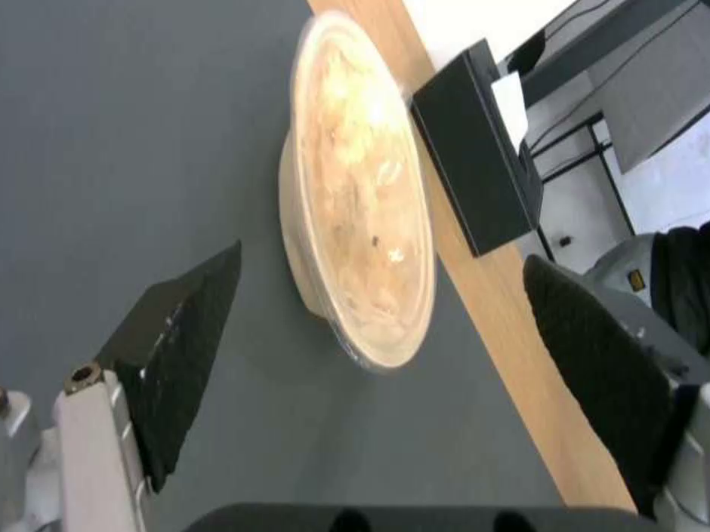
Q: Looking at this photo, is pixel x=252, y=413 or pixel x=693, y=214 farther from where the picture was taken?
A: Pixel x=693, y=214.
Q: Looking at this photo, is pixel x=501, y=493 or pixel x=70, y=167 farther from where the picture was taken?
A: Pixel x=501, y=493.
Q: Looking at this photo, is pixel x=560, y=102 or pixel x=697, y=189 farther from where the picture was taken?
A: Pixel x=560, y=102.
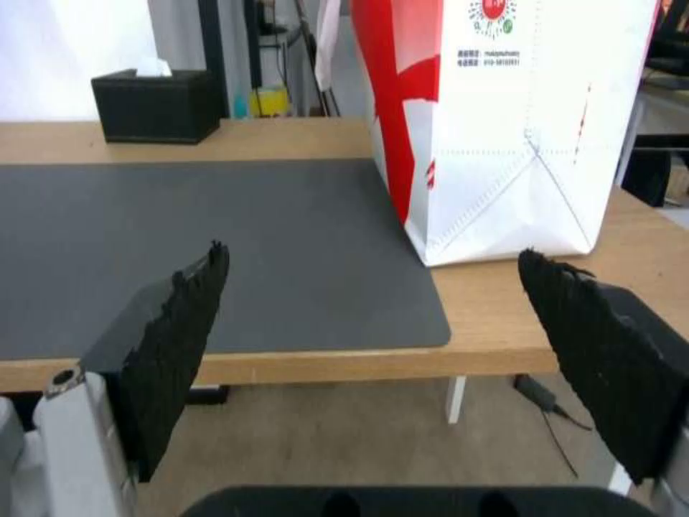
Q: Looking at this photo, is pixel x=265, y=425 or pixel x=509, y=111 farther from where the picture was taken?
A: Pixel x=265, y=425.
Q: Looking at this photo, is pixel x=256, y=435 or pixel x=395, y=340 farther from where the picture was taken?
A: Pixel x=256, y=435.
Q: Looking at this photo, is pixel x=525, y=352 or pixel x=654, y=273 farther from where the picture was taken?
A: Pixel x=654, y=273.
